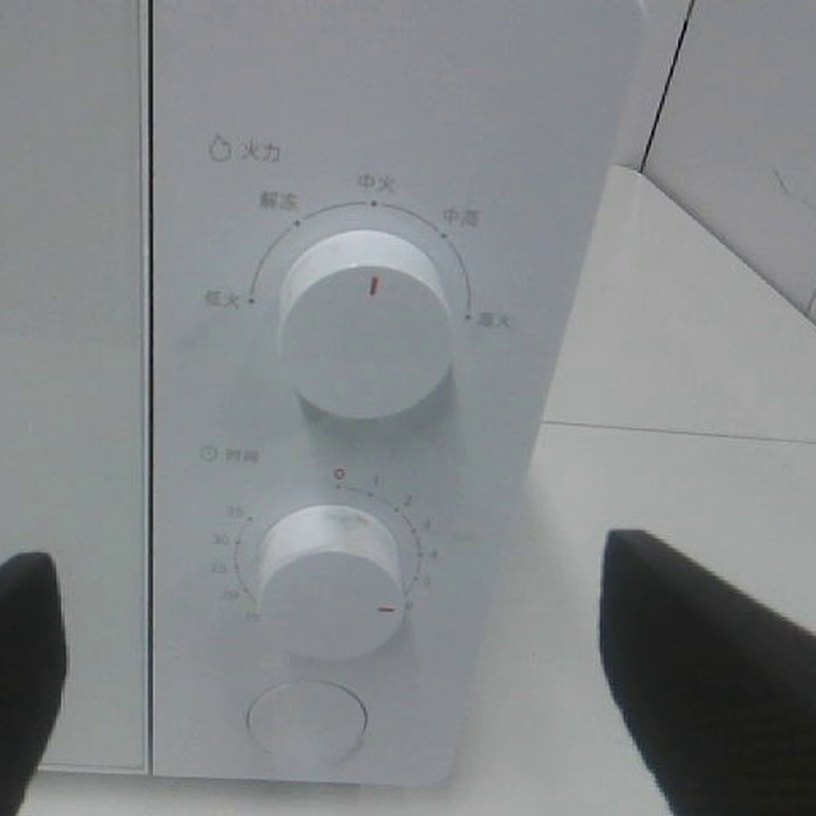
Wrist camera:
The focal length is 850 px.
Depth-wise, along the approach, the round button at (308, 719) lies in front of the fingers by 10.7 cm.
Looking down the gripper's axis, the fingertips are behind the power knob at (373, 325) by 7.0 cm.
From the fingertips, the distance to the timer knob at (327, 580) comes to 9.0 cm.
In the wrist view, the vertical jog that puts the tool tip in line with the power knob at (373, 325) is 2.6 cm up.
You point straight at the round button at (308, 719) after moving 0.6 cm to the left and 10.9 cm down.
